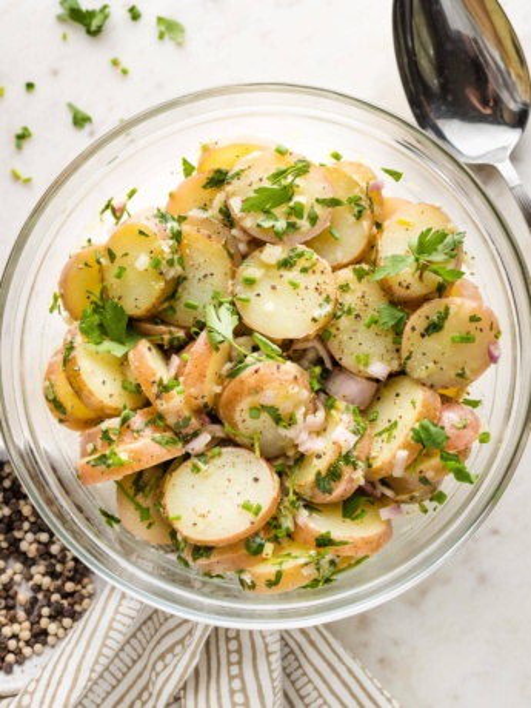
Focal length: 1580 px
[request] In the real world, how wide is the sliced potato at 220,496? Roughly is fine.
[reply] 2 inches
[request] Give me the width of the potato salad, please. Roughly is fine.
[reply] 7 inches
[request] Quick one: depth of the chopped red onion at 350,388? Roughly is fine.
[reply] 26 inches
